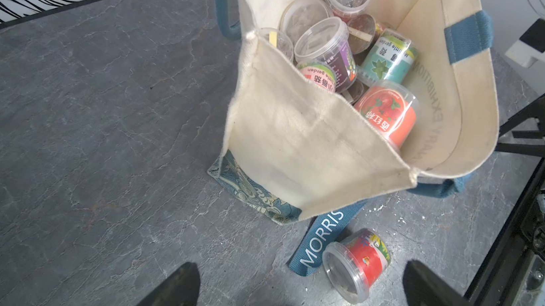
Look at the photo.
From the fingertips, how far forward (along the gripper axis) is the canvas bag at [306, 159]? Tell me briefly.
8 cm from the fingertips.
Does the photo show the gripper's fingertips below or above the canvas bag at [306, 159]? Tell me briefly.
In the photo, the gripper's fingertips are below the canvas bag at [306, 159].
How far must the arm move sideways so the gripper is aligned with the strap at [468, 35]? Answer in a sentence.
My estimate is 17 cm to the right.
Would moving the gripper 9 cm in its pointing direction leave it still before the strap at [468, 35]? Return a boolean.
True
